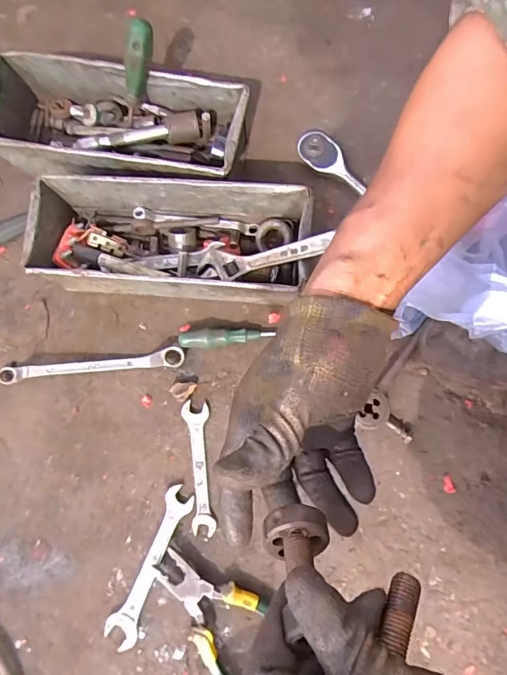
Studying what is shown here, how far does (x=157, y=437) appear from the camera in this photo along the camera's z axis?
1.836 feet

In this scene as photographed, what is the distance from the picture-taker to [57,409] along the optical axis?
0.571 meters

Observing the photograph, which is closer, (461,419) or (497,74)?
(497,74)

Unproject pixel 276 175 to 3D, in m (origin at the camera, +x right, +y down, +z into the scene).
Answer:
(0.030, -0.213, 0.613)

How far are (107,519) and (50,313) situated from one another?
0.264m

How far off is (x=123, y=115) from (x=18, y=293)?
0.265 metres

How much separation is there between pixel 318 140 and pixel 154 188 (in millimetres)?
216

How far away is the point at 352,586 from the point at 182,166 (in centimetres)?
49.9

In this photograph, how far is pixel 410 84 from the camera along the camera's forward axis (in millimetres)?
626

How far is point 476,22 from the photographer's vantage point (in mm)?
282

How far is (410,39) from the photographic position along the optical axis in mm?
641

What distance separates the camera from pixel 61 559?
53.5 centimetres

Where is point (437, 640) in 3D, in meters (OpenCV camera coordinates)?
(0.195, 0.321, 0.494)

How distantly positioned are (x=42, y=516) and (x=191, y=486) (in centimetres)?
17.9

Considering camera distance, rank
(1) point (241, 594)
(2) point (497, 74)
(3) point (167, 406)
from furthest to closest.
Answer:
(3) point (167, 406) > (1) point (241, 594) > (2) point (497, 74)

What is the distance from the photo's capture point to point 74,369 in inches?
22.29

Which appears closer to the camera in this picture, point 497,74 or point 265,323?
point 497,74

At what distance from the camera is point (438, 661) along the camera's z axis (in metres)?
0.490

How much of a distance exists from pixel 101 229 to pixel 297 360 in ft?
1.306

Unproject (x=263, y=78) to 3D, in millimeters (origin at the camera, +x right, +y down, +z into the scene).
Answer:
(14, -360, 648)

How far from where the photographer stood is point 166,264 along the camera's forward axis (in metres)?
0.563

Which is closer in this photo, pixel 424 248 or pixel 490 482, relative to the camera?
pixel 424 248

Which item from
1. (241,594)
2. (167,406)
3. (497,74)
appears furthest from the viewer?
(167,406)
